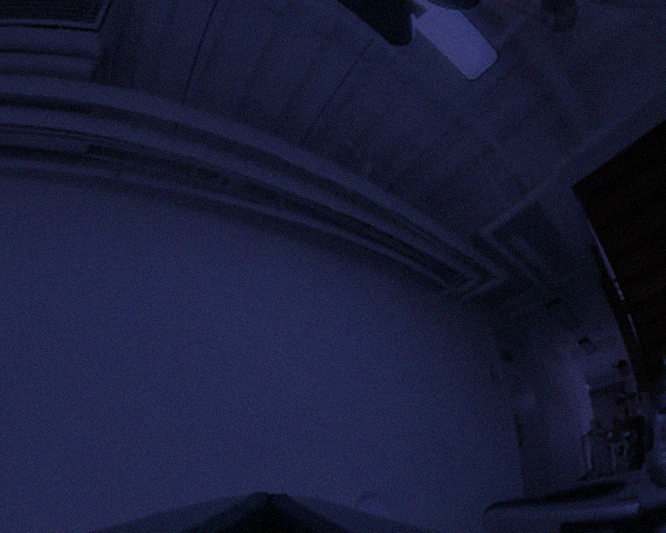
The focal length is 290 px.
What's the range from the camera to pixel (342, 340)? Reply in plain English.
Measured from the camera, pixel (342, 340) is 1.63 m away.
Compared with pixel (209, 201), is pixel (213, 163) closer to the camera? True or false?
true
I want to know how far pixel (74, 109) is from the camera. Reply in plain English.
Looking through the camera, pixel (74, 109) is about 1.05 m away.
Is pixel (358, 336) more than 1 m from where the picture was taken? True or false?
true
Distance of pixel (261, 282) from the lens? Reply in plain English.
Pixel (261, 282) lies at roughly 1.51 m from the camera.
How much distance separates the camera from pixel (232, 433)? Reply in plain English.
Measured from the camera, pixel (232, 433) is 0.96 m away.
